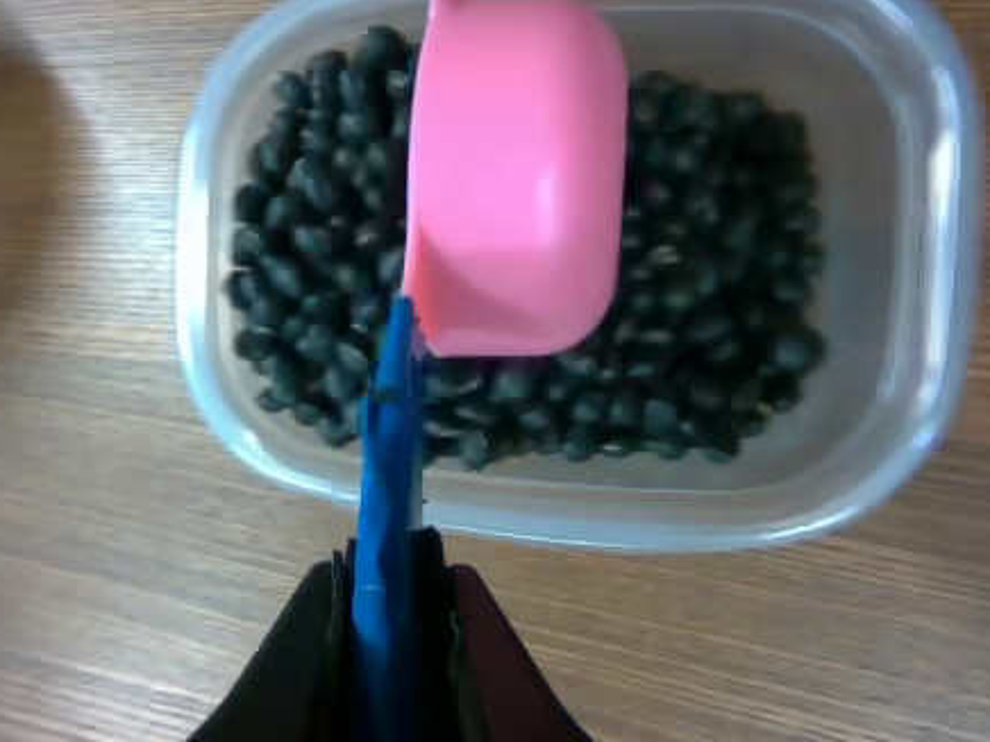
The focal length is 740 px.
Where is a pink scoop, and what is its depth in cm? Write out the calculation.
Pixel: (518, 128)
Endpoints: (408, 170), (624, 181)
Size in the image = sqrt((624 - 408)^2 + (181 - 170)^2) = 216 px
Real size: about 3.8 cm
Distance from the camera = focal length * real size / size in the image = 740 * 3.8 / 216 = 13.0 cm
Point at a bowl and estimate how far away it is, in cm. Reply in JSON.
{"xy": [775, 17], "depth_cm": 14.2}
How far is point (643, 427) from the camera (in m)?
0.171
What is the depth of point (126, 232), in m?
0.267
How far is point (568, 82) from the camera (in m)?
0.124
